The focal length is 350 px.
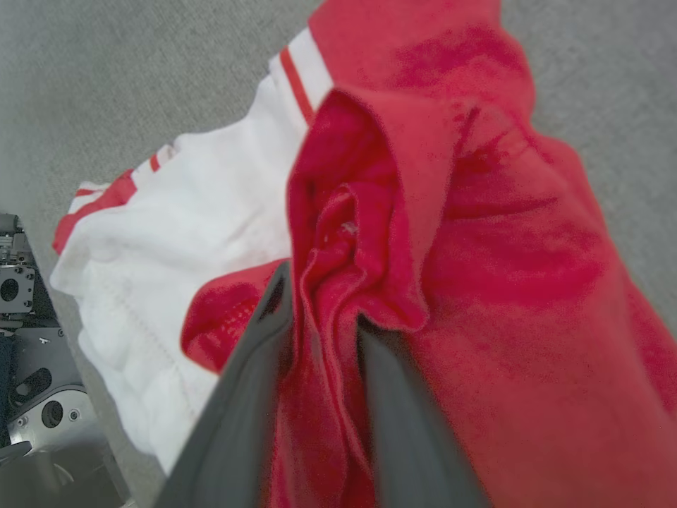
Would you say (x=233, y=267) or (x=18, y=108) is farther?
(x=18, y=108)

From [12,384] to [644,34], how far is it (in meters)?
0.56

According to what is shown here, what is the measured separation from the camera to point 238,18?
0.13 metres

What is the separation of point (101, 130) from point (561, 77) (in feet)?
0.56

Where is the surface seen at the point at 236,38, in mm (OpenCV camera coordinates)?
(-39, -83, 129)

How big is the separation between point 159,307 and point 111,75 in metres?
0.10

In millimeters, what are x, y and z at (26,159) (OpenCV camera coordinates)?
(-142, -43, 144)

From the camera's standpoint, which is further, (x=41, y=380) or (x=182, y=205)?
(x=41, y=380)

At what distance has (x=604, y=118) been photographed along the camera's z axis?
10.9 cm

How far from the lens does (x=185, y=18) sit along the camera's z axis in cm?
13.4

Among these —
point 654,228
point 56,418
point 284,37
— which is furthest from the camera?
point 56,418

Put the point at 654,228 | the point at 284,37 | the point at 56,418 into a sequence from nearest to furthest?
the point at 654,228, the point at 284,37, the point at 56,418

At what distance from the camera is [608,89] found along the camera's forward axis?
110 mm

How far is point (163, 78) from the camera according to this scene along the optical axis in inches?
5.19

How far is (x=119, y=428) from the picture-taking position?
0.13 meters

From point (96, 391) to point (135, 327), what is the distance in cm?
4.3

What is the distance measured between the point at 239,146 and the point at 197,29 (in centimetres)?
6.0

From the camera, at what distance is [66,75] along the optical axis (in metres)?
0.14

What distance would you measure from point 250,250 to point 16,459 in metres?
0.33

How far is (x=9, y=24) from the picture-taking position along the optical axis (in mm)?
152

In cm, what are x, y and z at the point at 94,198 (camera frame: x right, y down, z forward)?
(-9.6, -2.2, 12.9)

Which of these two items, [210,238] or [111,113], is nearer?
[210,238]

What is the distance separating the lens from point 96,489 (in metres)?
0.30
